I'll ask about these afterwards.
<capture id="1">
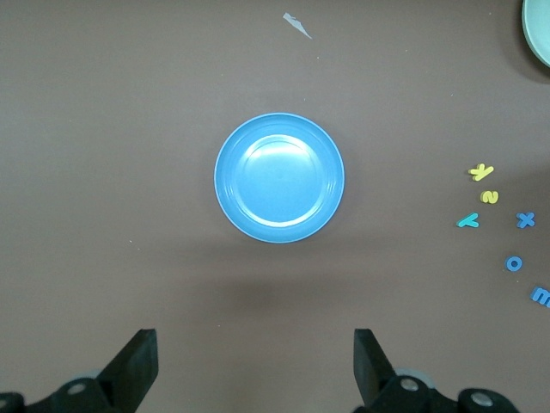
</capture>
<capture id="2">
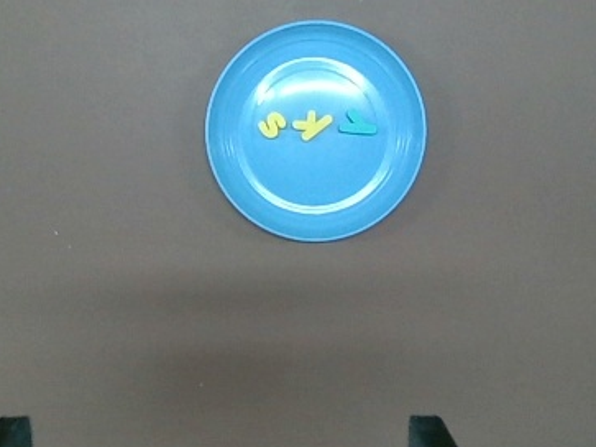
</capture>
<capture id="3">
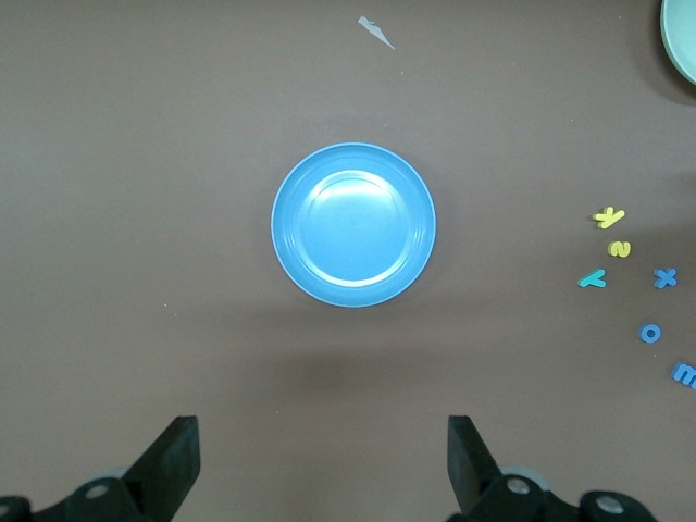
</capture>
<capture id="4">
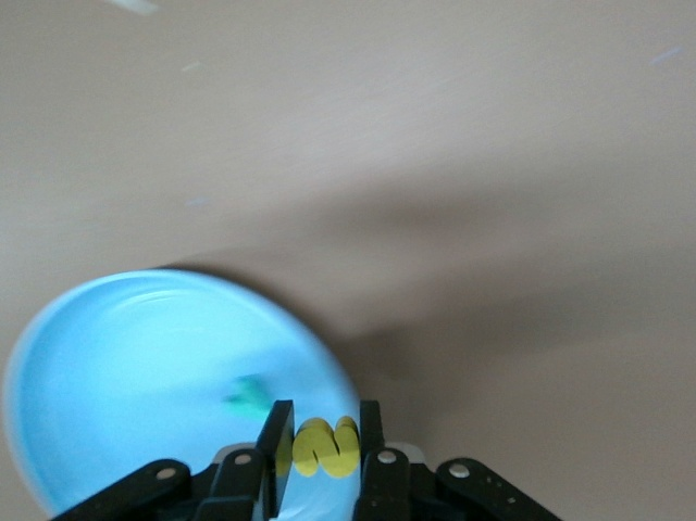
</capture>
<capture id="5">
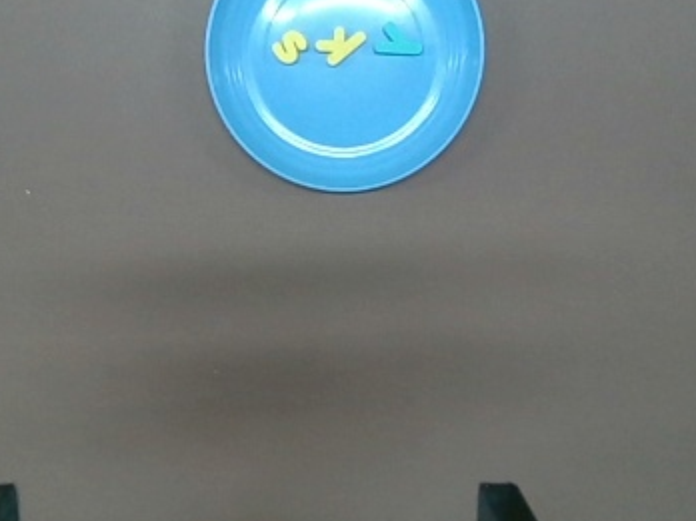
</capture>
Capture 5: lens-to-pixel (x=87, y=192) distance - 58.1 cm
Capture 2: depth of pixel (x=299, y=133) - 58.5 cm
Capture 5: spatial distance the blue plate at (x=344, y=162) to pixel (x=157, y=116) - 14.5 cm
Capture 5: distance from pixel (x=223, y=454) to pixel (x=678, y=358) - 37.1 cm
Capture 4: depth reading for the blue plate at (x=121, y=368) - 23.7 cm
